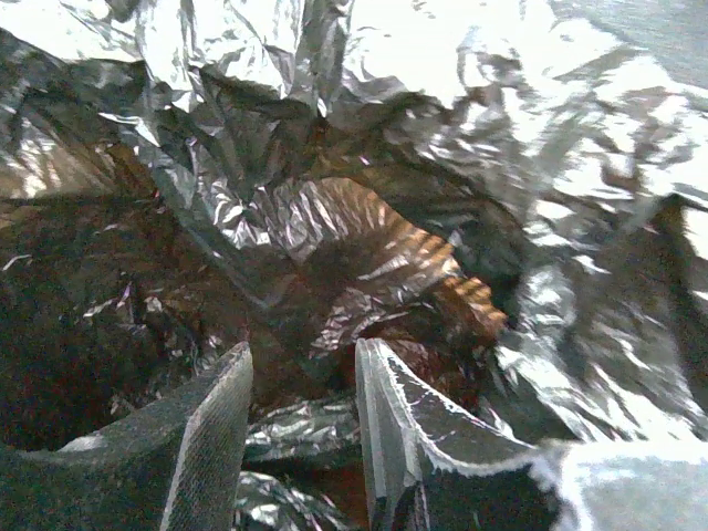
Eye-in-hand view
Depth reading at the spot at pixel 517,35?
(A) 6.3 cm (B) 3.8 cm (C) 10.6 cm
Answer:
C
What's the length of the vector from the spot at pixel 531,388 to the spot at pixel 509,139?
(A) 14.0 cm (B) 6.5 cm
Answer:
B
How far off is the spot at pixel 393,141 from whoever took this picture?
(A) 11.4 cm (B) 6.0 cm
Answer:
A
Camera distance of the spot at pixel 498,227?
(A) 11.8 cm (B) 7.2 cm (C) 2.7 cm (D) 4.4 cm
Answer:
A
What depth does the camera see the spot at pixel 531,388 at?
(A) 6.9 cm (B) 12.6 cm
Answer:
B
